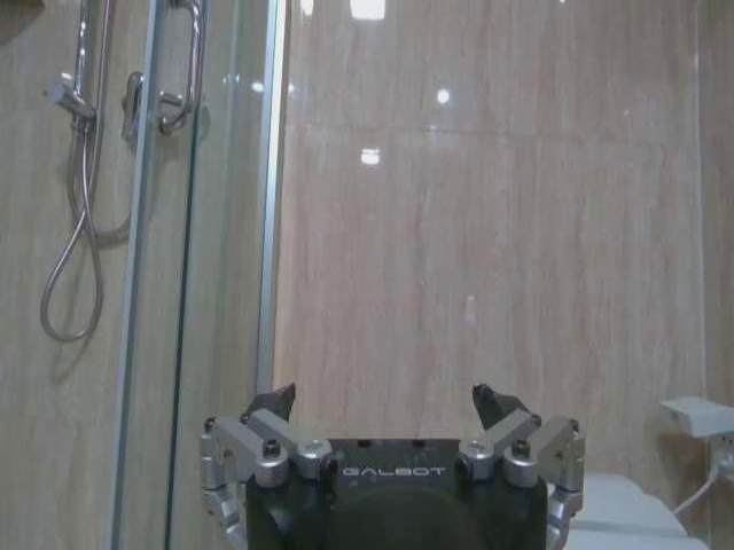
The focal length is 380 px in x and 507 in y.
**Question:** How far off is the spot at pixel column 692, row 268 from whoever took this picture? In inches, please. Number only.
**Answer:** 36.0

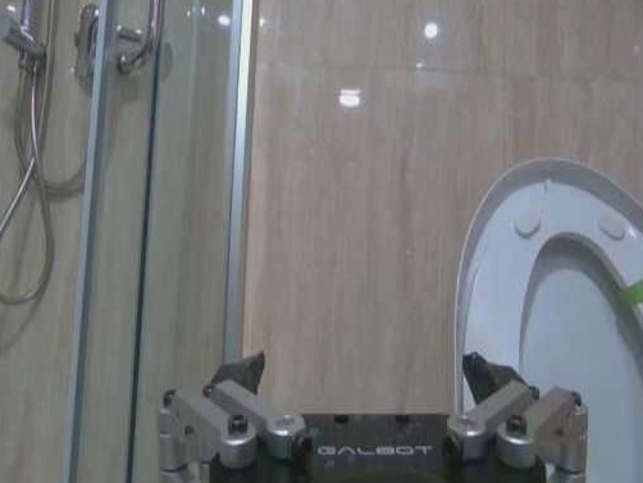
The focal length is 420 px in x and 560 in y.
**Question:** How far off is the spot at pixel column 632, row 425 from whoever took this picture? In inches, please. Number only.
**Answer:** 22.8

